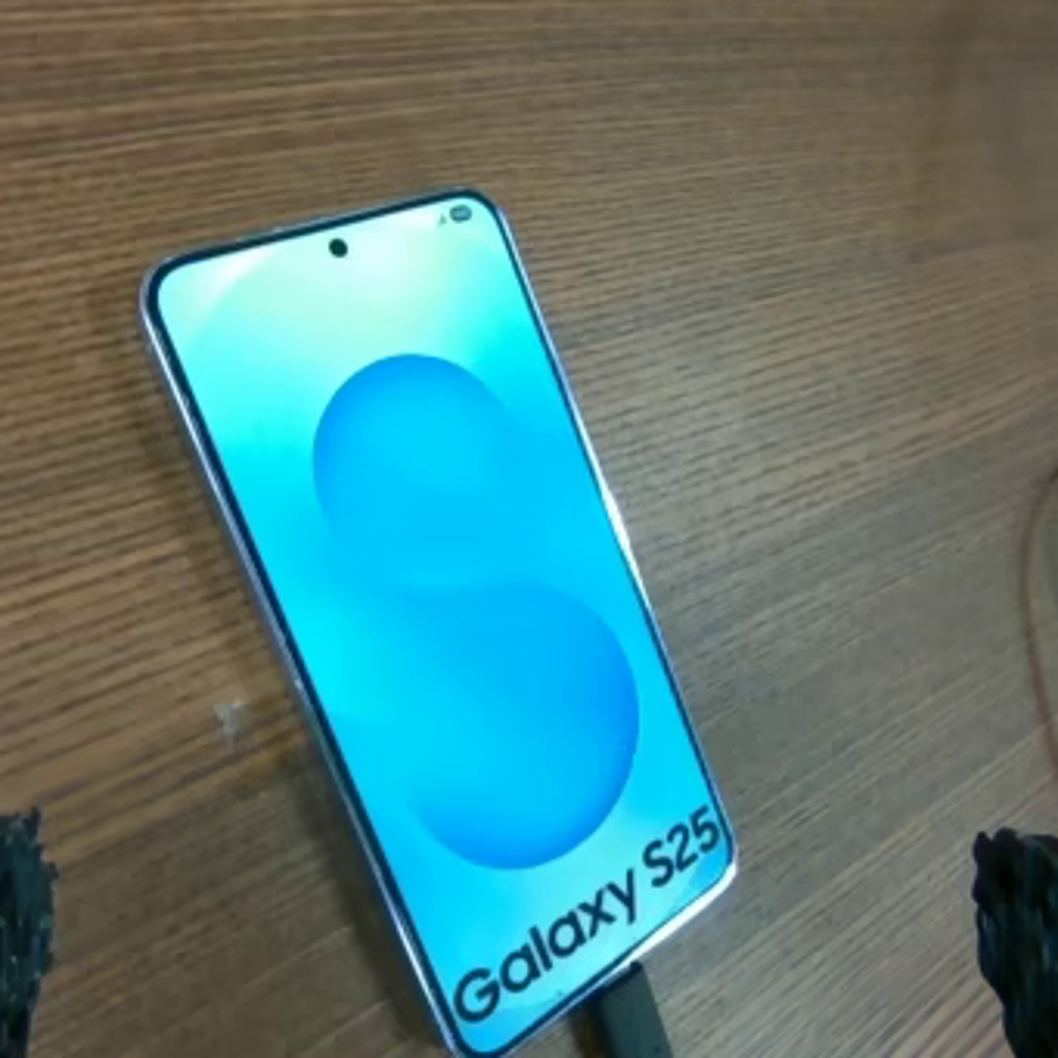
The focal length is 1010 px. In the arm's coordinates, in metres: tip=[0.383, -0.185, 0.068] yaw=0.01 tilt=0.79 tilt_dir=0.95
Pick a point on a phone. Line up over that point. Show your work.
Phone: at (352, 342)
Spot straight below the gripper: (270, 790)
Gap right in the image ≈ 0.008 m
Gap up in the image ≈ 0.075 m
Image right, in the arm's axes = (cos(yaw), sin(yaw)) = (cos(0.01), sin(0.01)) = (1.000, 0.010)
Image up, in the arm's axes = (-sin(yaw), cos(yaw)) = (-0.010, 1.000)
Move = gap right × image right + gap up × image up = 0.008 × (1.000, 0.010) + 0.075 × (-0.010, 1.000) = (0.007, 0.075) m
New position = tip + move = (0.383, -0.185) + (0.007, 0.075) = (0.390, -0.110) m
Distance to move = √(0.007² + 0.075²) = 0.075 m
Lined up before the move (within 0.02 m)? 0.075 ≥ 0.02, so no
